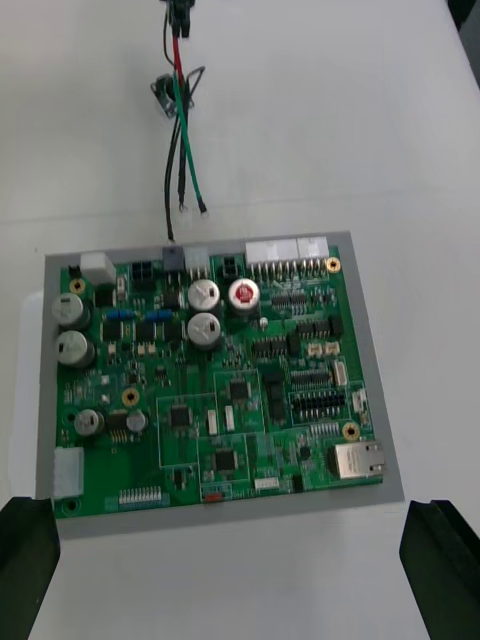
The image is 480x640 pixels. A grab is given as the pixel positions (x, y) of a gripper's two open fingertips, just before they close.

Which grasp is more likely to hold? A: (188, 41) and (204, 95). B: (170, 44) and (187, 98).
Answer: B

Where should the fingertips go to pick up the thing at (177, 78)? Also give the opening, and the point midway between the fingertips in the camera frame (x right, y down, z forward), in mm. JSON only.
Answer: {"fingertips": [[162, 80], [196, 74]], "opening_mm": 25, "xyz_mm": [-41, -182, 291]}

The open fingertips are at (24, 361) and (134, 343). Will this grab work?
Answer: Yes

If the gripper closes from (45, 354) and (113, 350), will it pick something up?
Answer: Yes

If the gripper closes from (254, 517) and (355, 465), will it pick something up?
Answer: No

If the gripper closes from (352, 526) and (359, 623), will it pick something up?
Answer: No

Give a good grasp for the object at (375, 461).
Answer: [[350, 419], [360, 497]]

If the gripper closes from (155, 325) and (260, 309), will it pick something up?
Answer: No

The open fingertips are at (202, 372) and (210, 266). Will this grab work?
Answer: Yes

